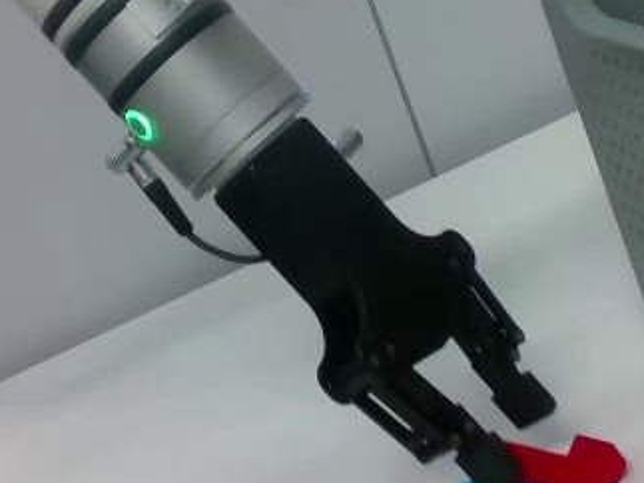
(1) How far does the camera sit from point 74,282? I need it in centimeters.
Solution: 80.8 centimeters.
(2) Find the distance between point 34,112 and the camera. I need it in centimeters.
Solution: 77.1 centimeters.
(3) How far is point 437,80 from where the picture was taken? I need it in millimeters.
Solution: 845 millimeters.
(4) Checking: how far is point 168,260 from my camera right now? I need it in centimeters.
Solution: 82.2 centimeters.
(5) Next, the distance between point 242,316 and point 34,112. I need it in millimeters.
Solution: 189 millimeters.
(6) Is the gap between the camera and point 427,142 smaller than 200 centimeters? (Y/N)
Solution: Y.
